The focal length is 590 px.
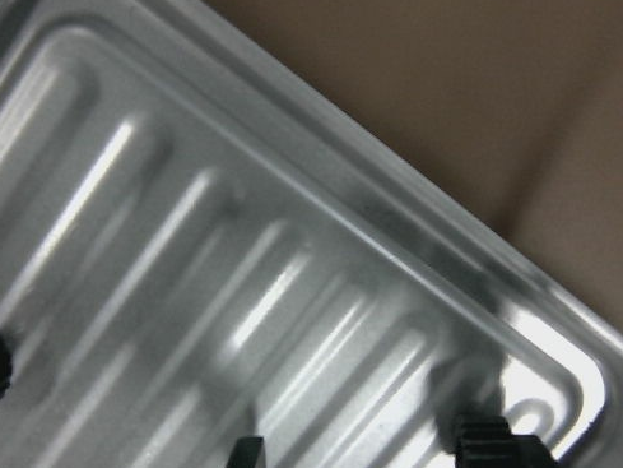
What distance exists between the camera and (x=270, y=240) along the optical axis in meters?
0.179

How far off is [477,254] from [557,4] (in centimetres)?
7.4

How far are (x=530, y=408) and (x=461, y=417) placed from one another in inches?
0.92

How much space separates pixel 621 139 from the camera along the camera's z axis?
0.566 feet

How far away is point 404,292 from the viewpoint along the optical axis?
18.2cm

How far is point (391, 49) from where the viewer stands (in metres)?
0.169

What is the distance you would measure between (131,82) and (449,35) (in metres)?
0.090

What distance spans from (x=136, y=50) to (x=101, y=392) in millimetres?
104

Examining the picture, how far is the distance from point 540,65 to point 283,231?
8.9 centimetres

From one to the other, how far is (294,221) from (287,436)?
0.071 m

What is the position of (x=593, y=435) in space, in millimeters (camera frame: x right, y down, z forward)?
(93, 66, 189)

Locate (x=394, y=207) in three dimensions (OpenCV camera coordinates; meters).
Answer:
(0.025, -0.008, 0.176)

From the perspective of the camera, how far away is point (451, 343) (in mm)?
184

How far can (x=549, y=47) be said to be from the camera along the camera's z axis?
168mm

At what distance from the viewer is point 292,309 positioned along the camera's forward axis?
7.22 inches

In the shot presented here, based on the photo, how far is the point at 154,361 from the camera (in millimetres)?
187

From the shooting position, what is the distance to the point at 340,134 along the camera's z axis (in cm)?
17.0

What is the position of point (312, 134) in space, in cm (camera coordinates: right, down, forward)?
(0.0, -2.9, 17.2)
